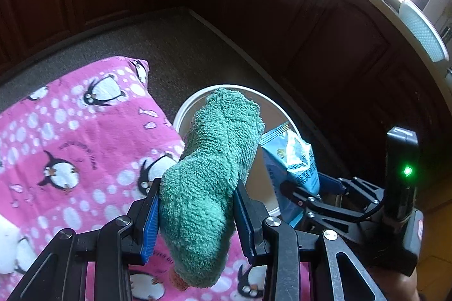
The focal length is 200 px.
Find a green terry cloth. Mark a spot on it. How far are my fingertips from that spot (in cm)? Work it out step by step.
Where the fingertips would meet: at (197, 189), depth ≈ 13.1 cm
Green terry cloth: at (197, 188), depth ≈ 10.1 cm
Forward = object depth - fingertip depth = 10.1 - 13.1 = -3.0 cm
Right of the fingertips ≈ 0.0 cm
Down from the fingertips ≈ -0.9 cm
Straight-line distance = √(forward² + right² + down²) = √((-3.0)² + 0.0² + (-0.9)²) = 3.1 cm
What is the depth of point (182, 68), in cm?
101.7
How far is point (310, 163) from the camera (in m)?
0.201
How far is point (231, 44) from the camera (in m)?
1.149
